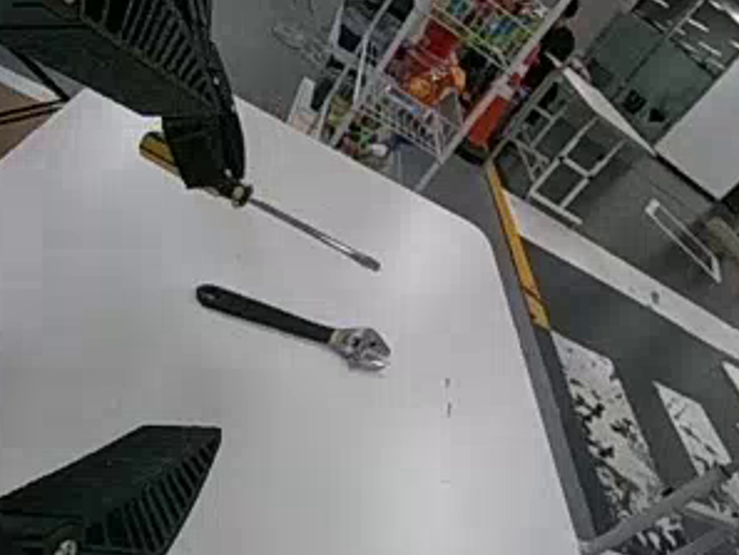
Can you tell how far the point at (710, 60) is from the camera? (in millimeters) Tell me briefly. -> The distance between the lens and the point at (710, 60) is 6355 millimeters.
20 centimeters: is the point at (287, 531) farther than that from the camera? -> yes
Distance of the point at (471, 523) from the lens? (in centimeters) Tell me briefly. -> The point at (471, 523) sits 46.6 centimeters from the camera.
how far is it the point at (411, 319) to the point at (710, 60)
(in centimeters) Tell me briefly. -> The real-world distance between the point at (411, 319) and the point at (710, 60) is approximately 765.3 centimeters.
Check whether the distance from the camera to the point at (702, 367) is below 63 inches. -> no
